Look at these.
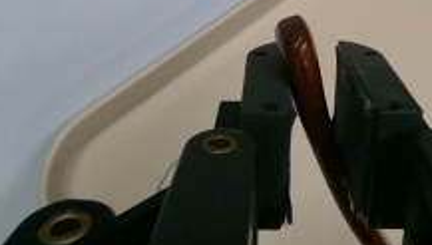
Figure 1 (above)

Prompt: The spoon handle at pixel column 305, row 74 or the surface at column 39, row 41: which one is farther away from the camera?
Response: surface at column 39, row 41

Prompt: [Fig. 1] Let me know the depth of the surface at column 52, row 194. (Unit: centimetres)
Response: 16.9

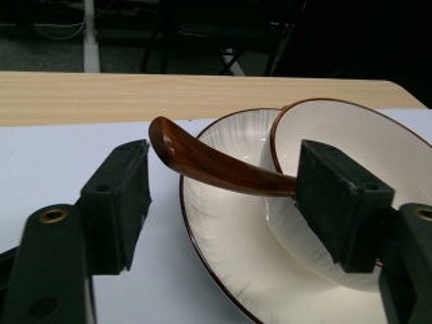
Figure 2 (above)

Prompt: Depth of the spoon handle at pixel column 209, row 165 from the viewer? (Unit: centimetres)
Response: 7.5

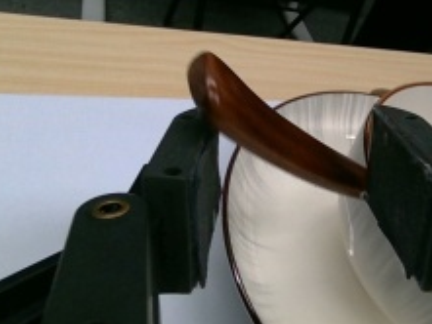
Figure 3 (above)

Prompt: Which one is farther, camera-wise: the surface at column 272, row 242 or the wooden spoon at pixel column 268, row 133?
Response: surface at column 272, row 242

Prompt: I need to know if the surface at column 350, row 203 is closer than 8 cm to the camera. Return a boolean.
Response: False

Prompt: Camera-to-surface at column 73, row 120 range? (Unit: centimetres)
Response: 21.5

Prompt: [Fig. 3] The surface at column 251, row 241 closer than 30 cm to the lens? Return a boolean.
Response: True

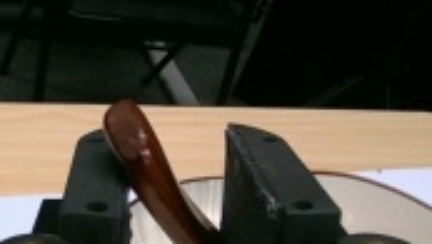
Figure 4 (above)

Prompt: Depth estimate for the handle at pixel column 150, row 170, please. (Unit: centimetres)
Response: 9.2

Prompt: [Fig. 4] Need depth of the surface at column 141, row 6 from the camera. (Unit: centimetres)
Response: 106.1

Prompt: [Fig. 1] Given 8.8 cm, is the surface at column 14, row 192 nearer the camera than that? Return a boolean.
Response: False

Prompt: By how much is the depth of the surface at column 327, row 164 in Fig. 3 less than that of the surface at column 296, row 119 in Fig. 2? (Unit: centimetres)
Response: 7.7

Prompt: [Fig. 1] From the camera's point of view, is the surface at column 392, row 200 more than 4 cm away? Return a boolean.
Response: True

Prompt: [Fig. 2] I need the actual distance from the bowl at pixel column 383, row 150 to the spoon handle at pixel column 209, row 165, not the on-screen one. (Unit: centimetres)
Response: 16.3

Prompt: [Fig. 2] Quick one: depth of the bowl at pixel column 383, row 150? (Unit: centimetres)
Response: 19.4

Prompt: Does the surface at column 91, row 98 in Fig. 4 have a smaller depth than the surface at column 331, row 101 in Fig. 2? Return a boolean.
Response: False

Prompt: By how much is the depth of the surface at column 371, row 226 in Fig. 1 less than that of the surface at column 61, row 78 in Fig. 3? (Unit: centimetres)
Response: 17.9

